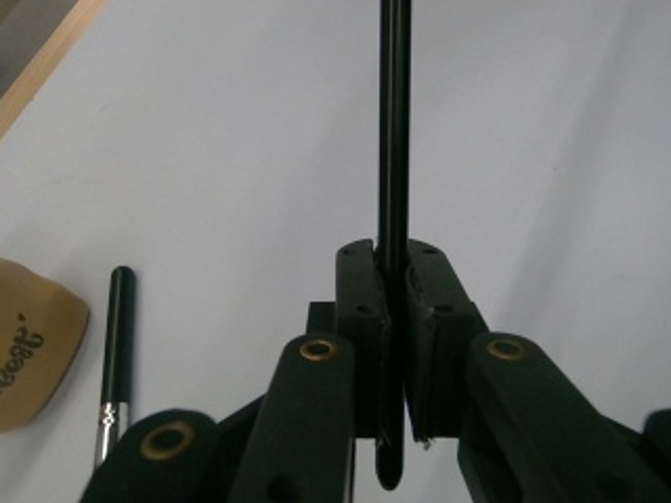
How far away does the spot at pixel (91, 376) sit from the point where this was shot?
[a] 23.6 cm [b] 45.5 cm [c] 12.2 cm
a
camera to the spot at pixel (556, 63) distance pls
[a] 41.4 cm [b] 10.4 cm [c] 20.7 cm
c
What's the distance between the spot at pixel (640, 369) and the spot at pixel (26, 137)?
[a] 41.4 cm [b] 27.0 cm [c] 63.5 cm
a
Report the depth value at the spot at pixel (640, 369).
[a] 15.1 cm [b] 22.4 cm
a
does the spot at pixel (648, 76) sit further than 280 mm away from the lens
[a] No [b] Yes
a
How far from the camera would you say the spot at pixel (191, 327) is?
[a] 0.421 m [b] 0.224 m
b
